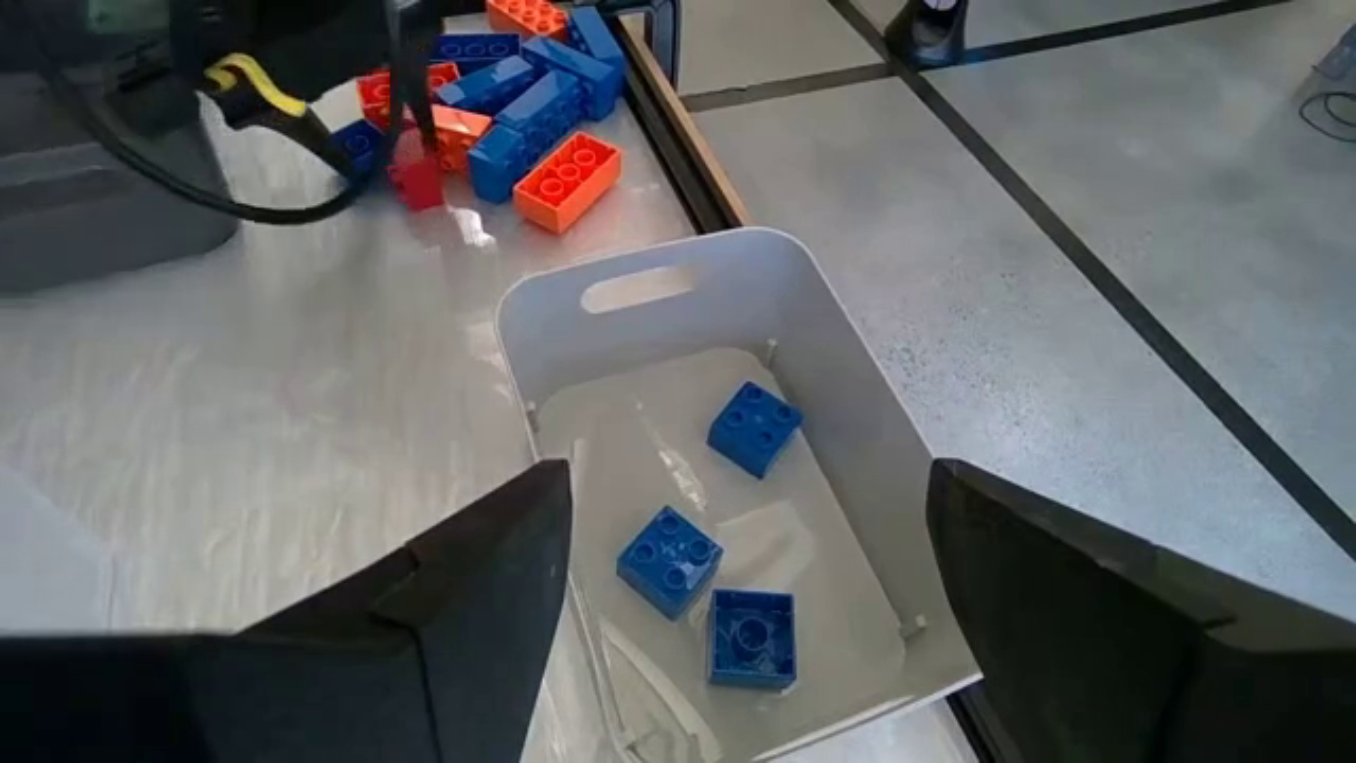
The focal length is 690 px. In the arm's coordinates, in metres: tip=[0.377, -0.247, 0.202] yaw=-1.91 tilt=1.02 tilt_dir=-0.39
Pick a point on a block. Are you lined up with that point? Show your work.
Block: pixel (670, 558)
Where the gripper would land if lowered vertically: (664, 739)
Error right in the picture ≈ 0.000 m
Error up in the picture ≈ 0.063 m
Picture right, in the arm's axes = (cos(yaw), sin(yaw)) = (cos(-1.91), sin(-1.91)) = (-0.333, -0.943)
Picture up, in the arm's axes = (-sin(yaw), cos(yaw)) = (0.943, -0.333)
Move = error right × picture right + error up × picture up = 0.000 × (-0.333, -0.943) + 0.063 × (0.943, -0.333) = (0.059, -0.021) m
New position = tip + move = (0.377, -0.247) + (0.059, -0.021) = (0.436, -0.268) m
Distance to move = √(0.059² + (-0.021)²) = 0.063 m
Lined up (within 0.02 m)? 0.063 ≥ 0.02, so no
